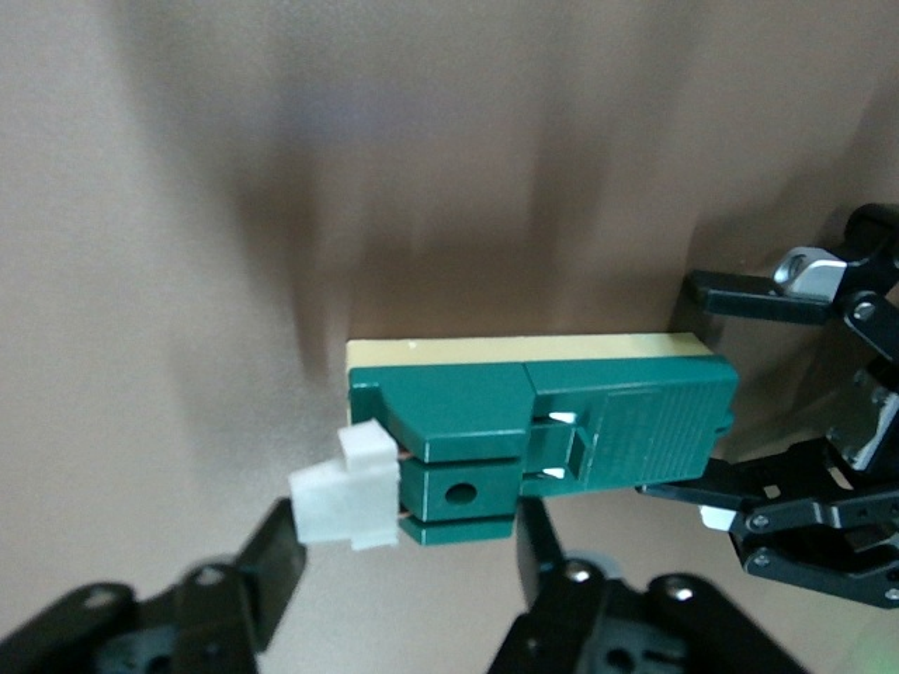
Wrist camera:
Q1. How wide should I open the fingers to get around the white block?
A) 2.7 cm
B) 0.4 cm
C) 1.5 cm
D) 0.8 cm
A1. A

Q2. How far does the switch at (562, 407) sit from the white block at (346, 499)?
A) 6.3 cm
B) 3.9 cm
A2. A

